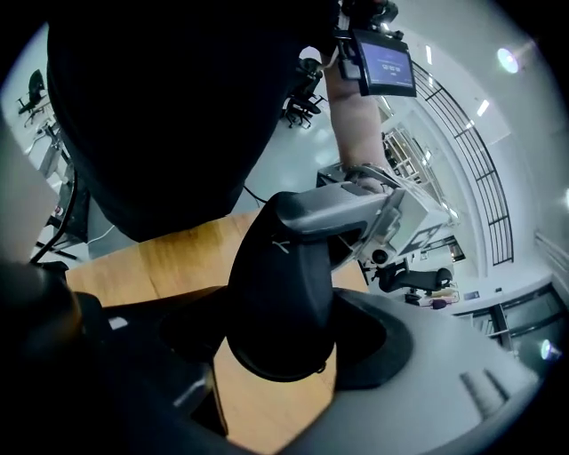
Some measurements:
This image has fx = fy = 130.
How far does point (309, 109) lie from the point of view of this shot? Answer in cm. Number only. 224.1
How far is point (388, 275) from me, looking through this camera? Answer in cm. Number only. 118.7
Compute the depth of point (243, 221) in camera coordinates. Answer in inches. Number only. 15.7
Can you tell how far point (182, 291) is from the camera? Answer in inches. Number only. 10.3
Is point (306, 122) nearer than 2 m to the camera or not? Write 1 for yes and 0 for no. 0
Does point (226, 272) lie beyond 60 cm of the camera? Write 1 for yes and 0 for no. 0
